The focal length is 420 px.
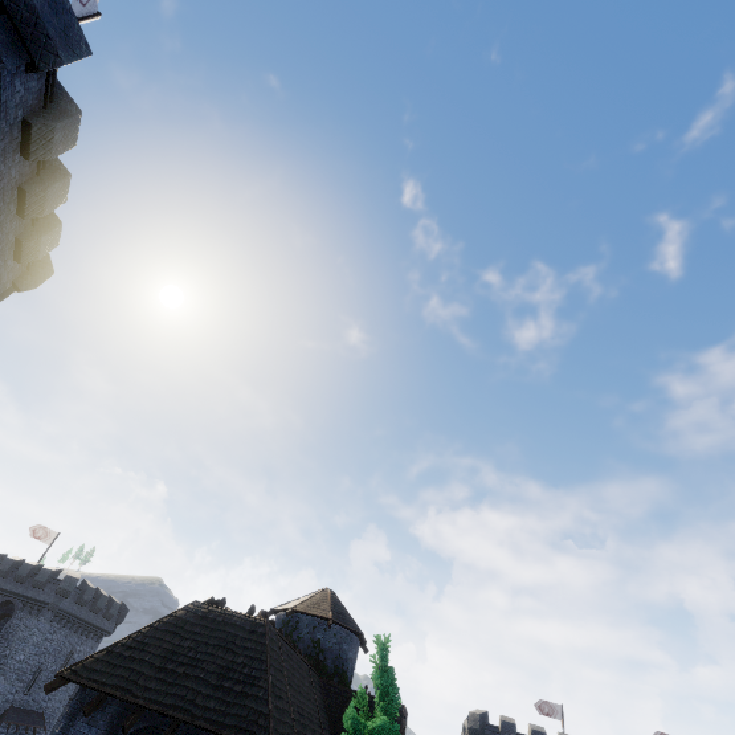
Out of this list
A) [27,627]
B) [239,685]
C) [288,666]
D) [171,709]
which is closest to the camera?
[171,709]

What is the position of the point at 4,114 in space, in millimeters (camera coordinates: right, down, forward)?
(-9532, -6580, 10844)

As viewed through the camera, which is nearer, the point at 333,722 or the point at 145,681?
the point at 145,681

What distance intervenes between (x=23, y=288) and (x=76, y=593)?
39.3 m

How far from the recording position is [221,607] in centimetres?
1518

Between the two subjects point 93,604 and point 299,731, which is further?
point 93,604

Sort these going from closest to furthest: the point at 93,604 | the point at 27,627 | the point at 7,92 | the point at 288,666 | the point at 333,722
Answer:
the point at 7,92 → the point at 288,666 → the point at 333,722 → the point at 27,627 → the point at 93,604

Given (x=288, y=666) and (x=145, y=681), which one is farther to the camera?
(x=288, y=666)

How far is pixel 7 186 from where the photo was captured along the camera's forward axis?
12.7 m

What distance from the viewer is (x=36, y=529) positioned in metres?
43.8

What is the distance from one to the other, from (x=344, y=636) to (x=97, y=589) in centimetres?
3606

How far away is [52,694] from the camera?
131 feet

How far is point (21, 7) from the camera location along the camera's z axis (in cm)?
989

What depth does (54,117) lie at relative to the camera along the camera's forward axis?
1212 centimetres

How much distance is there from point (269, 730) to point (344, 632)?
47.4 feet

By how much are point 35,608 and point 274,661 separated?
41526 mm

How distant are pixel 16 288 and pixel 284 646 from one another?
1798cm

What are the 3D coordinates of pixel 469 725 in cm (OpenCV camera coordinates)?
(936, 3361, 3907)

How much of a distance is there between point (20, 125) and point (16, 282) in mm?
7622

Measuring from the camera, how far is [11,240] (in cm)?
1468

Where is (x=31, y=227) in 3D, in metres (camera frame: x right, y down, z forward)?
(-12.54, -5.16, 15.28)

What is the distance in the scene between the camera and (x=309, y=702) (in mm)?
17139

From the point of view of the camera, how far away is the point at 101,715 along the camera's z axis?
451 inches
